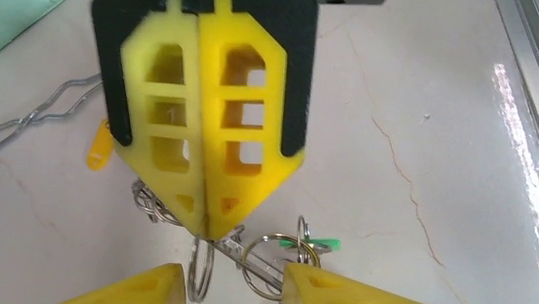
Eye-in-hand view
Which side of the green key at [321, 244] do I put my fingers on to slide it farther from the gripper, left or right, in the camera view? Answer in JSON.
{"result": "left"}
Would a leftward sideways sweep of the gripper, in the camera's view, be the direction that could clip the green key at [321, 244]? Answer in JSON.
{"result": "no"}
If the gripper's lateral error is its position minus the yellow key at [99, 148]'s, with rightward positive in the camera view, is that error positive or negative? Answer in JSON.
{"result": "positive"}
